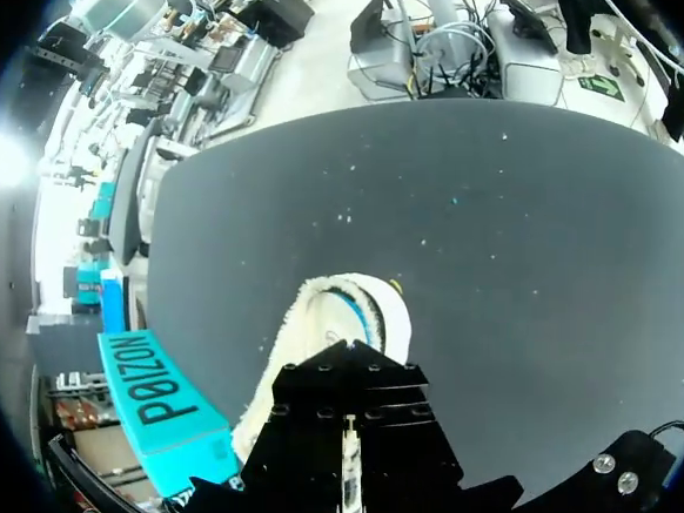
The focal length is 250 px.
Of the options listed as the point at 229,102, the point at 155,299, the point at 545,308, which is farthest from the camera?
the point at 229,102

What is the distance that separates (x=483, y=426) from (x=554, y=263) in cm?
12.6

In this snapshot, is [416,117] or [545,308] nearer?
[545,308]

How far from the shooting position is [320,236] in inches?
8.26

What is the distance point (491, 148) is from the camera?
0.462ft

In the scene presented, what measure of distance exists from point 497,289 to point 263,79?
77.62 inches

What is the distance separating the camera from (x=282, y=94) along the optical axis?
136.2 cm

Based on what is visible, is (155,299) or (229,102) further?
(229,102)

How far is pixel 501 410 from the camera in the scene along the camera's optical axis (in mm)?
124

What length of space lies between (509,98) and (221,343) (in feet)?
3.519

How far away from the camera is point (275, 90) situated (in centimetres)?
140.7

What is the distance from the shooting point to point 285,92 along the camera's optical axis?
1351 mm

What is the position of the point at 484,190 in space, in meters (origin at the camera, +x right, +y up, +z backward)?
(0.096, 0.044, -0.144)

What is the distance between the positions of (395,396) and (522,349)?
0.111m

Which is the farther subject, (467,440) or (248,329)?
(248,329)

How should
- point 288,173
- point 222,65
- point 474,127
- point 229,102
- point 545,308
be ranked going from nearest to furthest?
point 545,308 < point 474,127 < point 288,173 < point 222,65 < point 229,102

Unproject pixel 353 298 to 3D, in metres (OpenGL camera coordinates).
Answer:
(0.006, -0.023, -0.134)

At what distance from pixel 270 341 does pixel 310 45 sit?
1.941 meters

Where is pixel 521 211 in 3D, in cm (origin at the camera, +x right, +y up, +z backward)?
(11.7, 2.9, -13.1)

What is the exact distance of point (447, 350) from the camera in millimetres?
151

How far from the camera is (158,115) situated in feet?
6.573

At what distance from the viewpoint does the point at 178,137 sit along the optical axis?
220.4cm

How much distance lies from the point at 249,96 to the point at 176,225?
1.551 m
